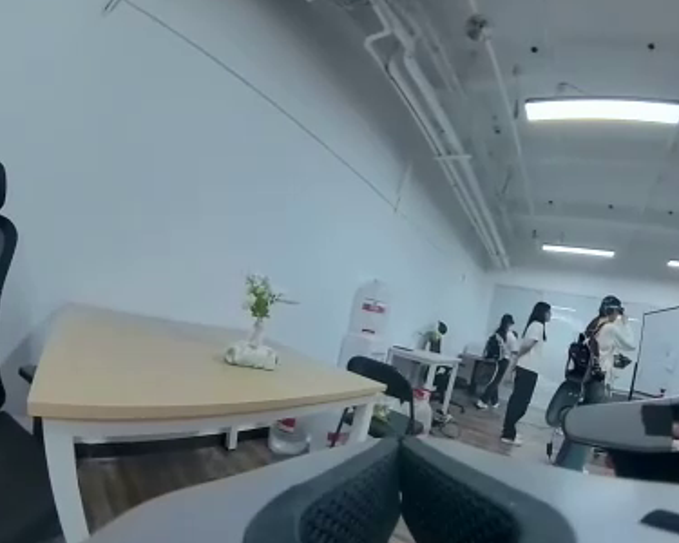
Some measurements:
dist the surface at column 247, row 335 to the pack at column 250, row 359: 0.65 m
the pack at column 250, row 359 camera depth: 0.83 m
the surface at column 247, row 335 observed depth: 1.44 m
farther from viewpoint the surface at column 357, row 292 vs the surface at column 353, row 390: the surface at column 357, row 292
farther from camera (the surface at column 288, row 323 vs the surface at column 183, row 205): the surface at column 288, row 323
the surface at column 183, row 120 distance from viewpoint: 1.28 m
